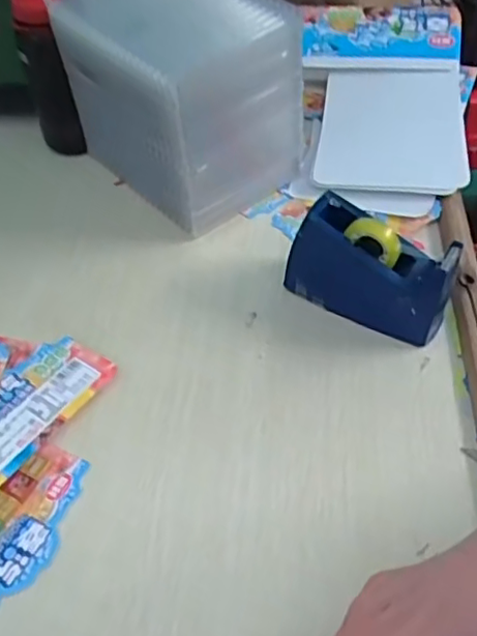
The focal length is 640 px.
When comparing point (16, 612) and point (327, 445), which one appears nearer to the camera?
point (16, 612)

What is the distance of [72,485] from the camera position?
0.462 meters

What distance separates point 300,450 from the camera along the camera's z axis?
0.483m

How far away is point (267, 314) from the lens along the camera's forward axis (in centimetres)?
56.8

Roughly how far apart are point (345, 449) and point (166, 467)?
13.4 centimetres

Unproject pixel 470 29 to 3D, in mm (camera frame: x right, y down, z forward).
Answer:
(414, -515, 1118)

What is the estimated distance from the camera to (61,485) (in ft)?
1.518

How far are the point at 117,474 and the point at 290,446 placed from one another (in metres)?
0.128

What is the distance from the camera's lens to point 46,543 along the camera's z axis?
1.427 ft

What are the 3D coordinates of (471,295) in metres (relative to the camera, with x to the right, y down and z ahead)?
(0.206, -0.020, 0.560)

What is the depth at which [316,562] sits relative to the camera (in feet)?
1.381

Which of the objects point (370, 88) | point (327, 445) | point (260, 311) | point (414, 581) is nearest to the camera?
point (414, 581)

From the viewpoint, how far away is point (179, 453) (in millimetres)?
479

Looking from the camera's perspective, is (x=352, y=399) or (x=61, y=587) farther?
(x=352, y=399)

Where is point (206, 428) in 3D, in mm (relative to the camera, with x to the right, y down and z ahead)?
(-25, 85, 495)

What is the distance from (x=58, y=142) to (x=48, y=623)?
50.2 centimetres

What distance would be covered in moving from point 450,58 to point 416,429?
479 mm

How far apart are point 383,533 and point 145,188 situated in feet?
1.329

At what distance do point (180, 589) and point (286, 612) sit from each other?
0.068m

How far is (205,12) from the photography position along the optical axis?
0.606 metres

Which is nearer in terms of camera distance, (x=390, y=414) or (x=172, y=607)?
(x=172, y=607)

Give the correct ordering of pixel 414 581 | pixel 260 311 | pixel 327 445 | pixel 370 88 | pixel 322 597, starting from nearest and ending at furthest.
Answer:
pixel 414 581
pixel 322 597
pixel 327 445
pixel 260 311
pixel 370 88

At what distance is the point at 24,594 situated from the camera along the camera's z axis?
1.361 ft
